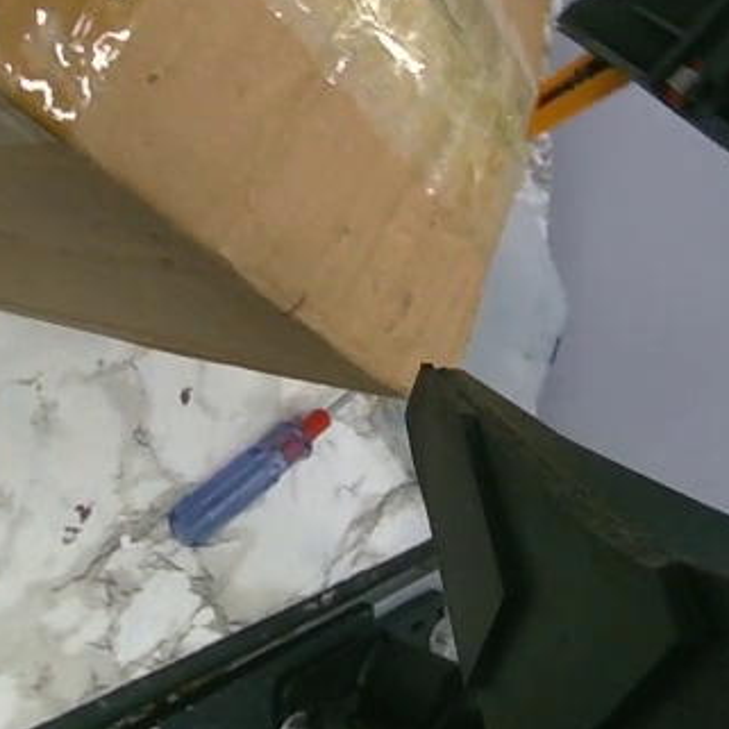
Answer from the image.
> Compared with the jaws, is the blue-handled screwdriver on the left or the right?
Right.
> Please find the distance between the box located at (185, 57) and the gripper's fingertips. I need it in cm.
5.4 centimeters.
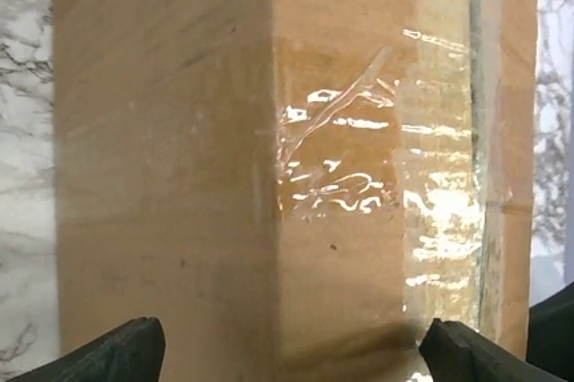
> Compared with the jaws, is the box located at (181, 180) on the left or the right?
Left.
